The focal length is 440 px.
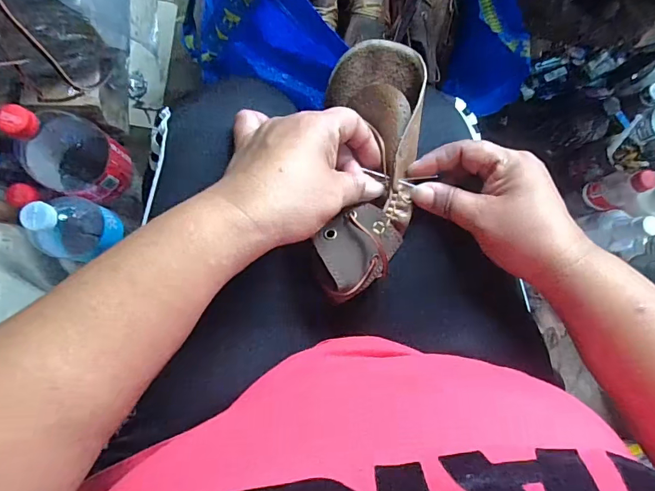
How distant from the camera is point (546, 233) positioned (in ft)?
0.864

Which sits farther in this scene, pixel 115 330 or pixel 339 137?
pixel 339 137

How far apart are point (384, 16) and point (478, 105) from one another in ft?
0.580

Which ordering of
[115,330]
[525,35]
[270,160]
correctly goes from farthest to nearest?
1. [525,35]
2. [270,160]
3. [115,330]

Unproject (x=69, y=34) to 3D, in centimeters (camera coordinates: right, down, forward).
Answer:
(-27.3, -22.5, 49.1)

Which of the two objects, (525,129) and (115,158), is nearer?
(115,158)

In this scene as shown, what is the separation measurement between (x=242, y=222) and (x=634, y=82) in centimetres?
83.3

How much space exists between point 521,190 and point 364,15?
41.8 centimetres

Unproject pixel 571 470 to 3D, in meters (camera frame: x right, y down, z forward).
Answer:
(0.093, 0.086, 0.160)

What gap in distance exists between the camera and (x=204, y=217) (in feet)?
0.771

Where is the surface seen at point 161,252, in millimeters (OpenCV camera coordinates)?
(-81, 4, 221)

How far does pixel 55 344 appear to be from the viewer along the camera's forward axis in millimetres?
198

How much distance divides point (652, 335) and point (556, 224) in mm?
82

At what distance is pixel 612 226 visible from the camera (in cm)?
64.6

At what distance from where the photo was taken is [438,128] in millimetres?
375

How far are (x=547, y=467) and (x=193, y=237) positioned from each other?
0.618 ft

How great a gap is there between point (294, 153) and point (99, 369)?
14.5 cm

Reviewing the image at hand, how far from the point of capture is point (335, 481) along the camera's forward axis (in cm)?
16.7

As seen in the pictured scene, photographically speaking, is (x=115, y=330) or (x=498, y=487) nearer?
(x=498, y=487)

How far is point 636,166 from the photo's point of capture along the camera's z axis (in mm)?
658

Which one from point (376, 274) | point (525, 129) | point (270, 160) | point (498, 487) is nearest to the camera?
point (498, 487)

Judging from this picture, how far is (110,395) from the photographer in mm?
213

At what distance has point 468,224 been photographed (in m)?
0.291
